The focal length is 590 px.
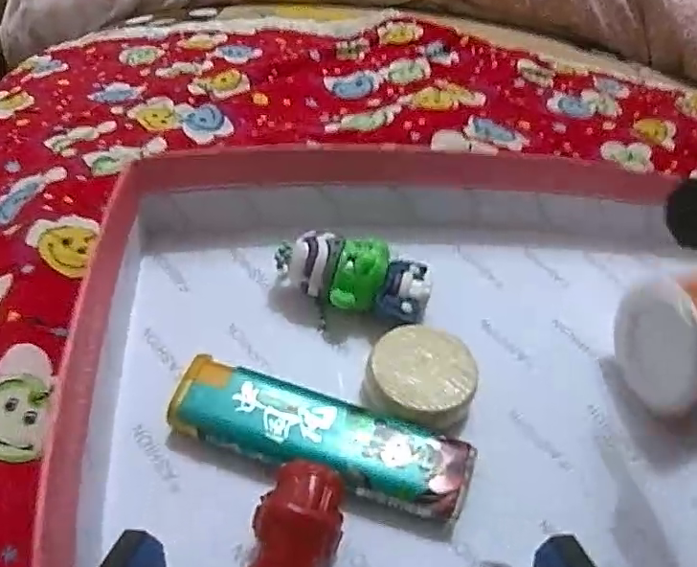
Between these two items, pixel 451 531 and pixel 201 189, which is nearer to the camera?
pixel 451 531

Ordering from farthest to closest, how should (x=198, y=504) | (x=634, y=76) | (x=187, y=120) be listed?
(x=634, y=76), (x=187, y=120), (x=198, y=504)

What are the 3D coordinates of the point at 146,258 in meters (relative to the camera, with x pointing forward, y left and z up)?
(0.197, 0.070, 0.010)

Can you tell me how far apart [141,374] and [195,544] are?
0.055 metres

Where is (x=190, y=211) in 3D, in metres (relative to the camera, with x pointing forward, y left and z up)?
(0.200, 0.055, 0.026)

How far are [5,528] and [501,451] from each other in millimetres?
137

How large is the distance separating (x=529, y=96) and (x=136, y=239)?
30.2 cm

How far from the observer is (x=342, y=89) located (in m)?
0.351

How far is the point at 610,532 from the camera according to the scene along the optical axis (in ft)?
0.456

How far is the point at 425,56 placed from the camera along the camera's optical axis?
1.336ft

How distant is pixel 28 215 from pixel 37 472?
11.6cm

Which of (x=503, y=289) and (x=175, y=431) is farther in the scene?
(x=503, y=289)

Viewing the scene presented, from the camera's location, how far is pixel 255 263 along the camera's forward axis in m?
0.198

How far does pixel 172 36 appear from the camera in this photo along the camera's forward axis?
447 millimetres

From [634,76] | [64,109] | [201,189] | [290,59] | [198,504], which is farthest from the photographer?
[634,76]

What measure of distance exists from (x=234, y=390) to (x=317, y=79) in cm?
26.1

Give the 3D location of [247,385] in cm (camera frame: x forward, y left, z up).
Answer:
(14.9, 2.6, -2.6)

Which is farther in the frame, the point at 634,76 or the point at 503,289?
the point at 634,76

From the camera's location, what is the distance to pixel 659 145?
1.248 feet

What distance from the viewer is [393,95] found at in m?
0.342

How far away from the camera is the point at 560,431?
0.161 meters

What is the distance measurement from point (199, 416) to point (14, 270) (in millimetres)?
101

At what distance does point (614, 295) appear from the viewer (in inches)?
8.08
